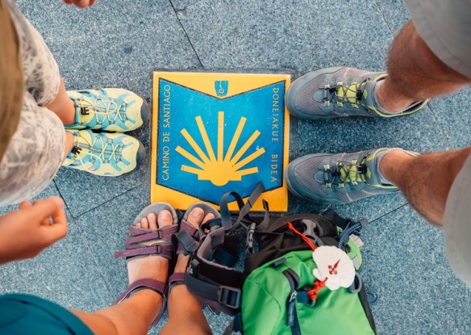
(1) What is the direct line distance between the spot at (71, 69) and the white scallop shell pendant at (333, 267) (inches)? Roughly is fine.
Solution: 27
(2) How far do you reckon the teal running shoe at (338, 94) is from the spot at (360, 188) (inches)? Roughly is fine.
Solution: 7
(3) how far apart the purple sandal at (152, 249) and the backpack buckle at (250, 238)
Measure in inches. Roughly is fine.
Solution: 9
